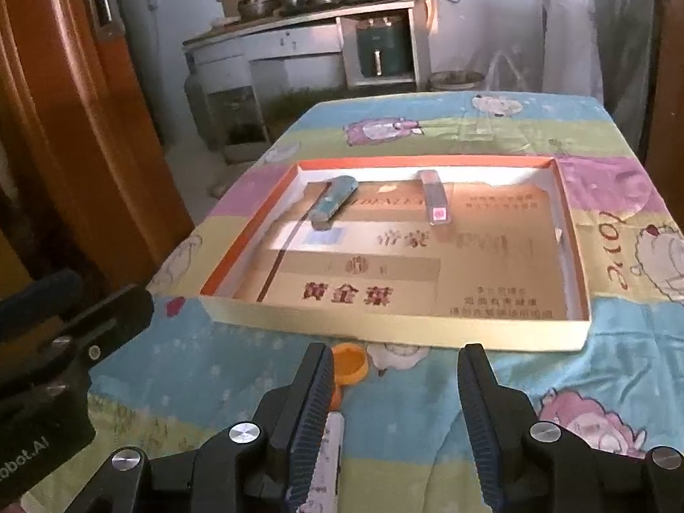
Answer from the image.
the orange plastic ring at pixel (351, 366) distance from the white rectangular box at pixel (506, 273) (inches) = 5.8
